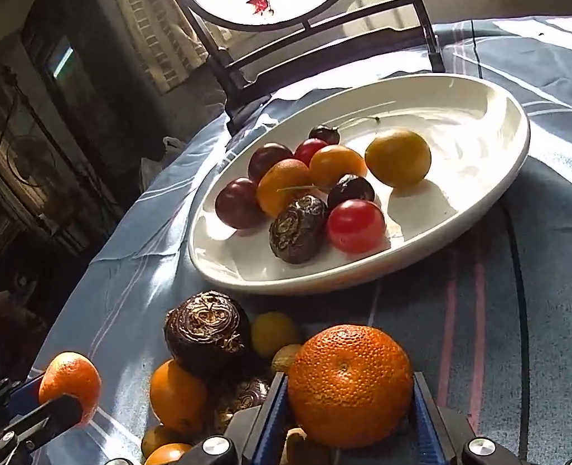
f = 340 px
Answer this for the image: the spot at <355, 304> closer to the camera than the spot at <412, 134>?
yes

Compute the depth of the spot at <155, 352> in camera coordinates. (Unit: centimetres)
Approximately 23.2cm.

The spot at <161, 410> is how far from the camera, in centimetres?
I'd estimate 14.7cm.

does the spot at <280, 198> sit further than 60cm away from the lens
no

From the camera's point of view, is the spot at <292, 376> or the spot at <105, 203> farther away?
The spot at <105, 203> is the farther one.

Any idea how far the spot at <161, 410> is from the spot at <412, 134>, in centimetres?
About 20.9cm apart.

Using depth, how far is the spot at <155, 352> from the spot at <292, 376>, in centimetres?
Close to 16.0cm.

